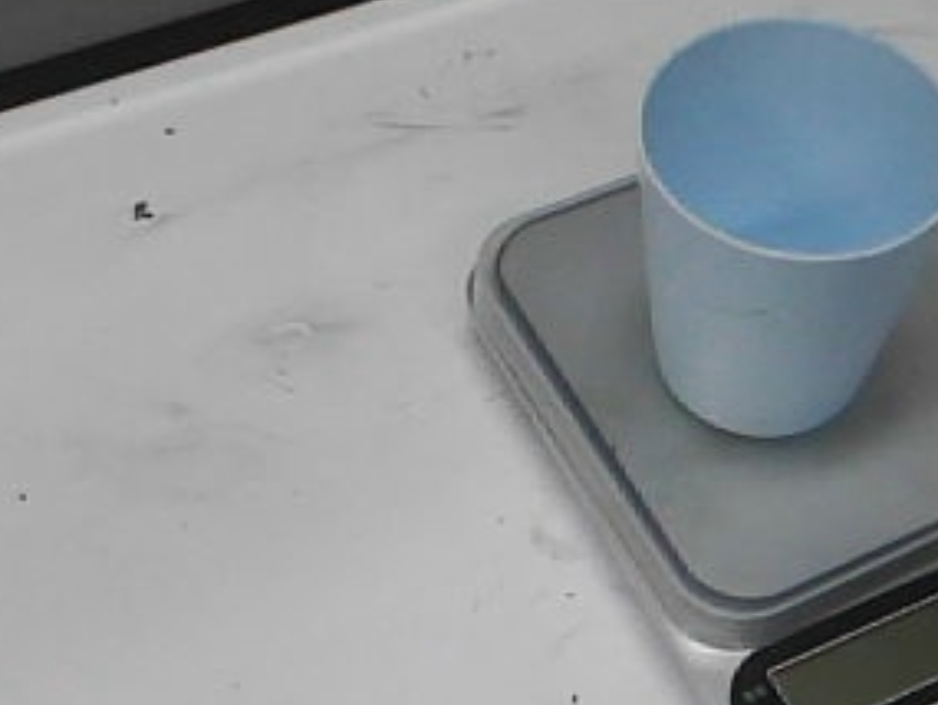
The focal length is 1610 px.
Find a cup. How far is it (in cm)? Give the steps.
Pixel: (801, 143)
Opposite edges: (803, 21), (803, 429)
Apparent span = 429 − 21 = 408 px
Physical span ≈ 9.9 cm
Depth = focal length × physical span / apparent span = 1610 × 9.9 / 408 = 39.1 cm
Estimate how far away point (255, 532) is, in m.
0.45
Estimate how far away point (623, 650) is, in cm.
43.0
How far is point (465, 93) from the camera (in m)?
0.54
